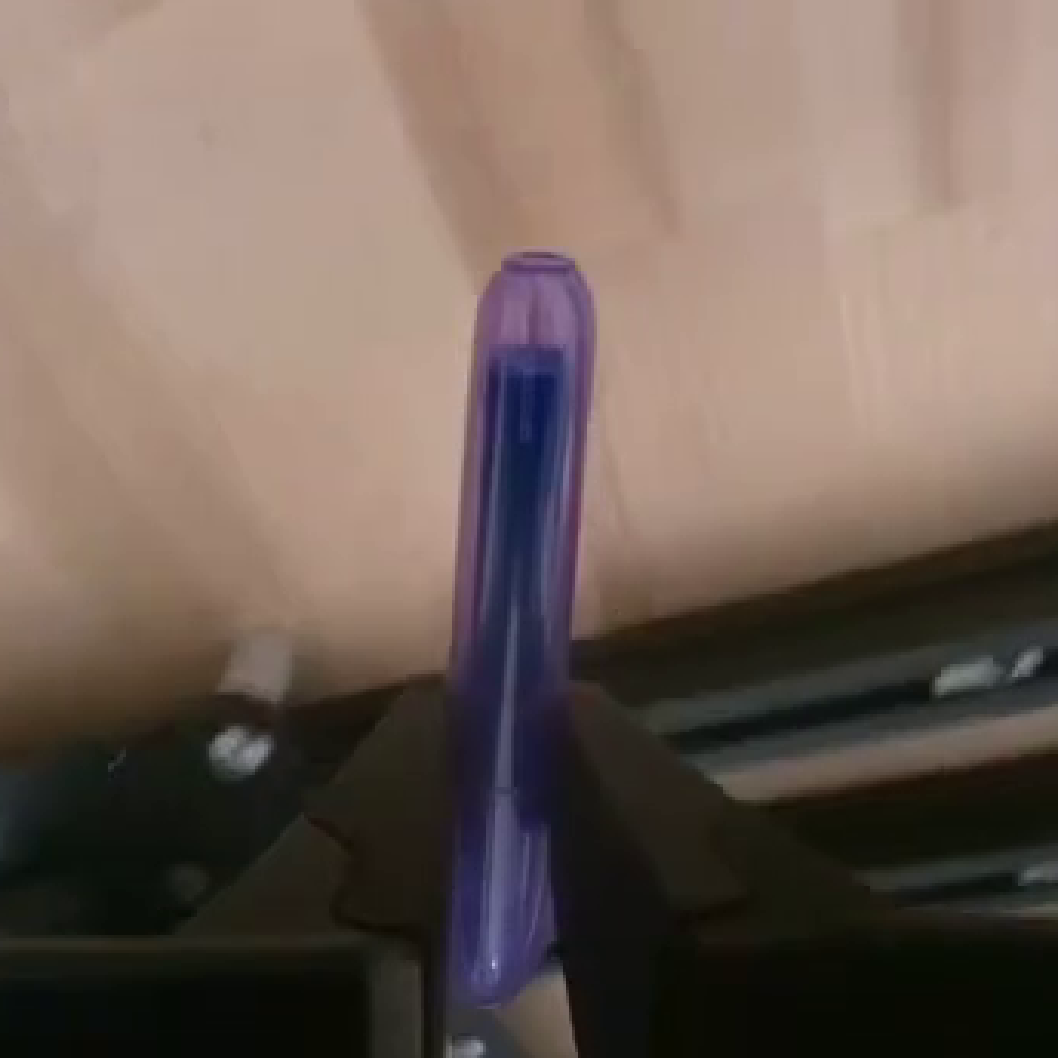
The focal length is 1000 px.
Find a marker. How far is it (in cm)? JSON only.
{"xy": [515, 585], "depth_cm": 8.9}
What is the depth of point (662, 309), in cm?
14.3
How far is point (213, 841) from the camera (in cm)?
18.1
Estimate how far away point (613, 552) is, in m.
0.17
